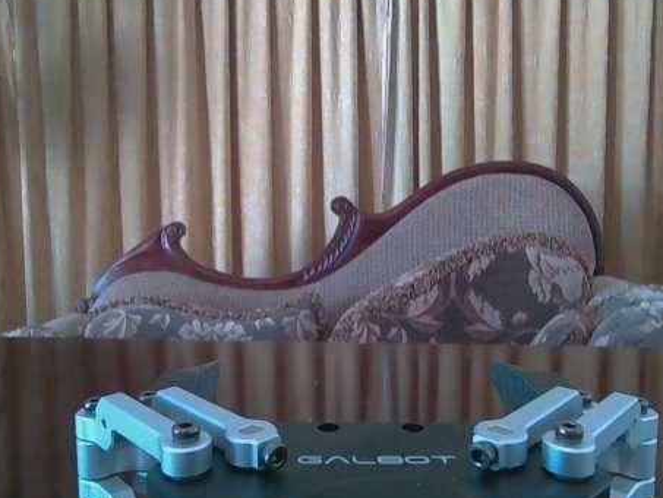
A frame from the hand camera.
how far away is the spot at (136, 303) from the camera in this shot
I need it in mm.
About 1679 millimeters
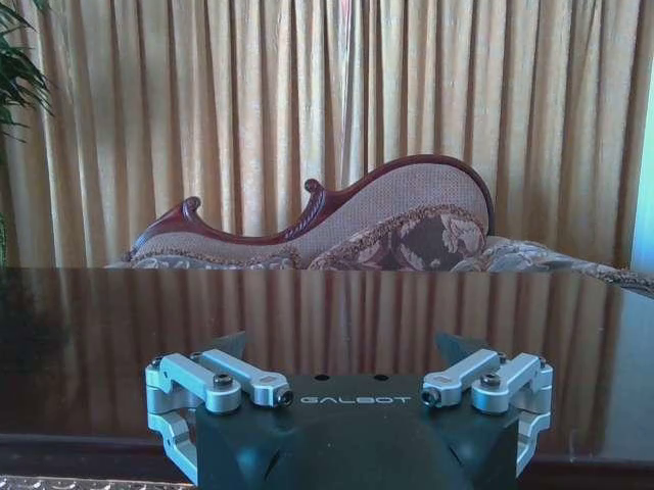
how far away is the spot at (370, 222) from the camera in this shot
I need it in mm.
About 1729 millimeters
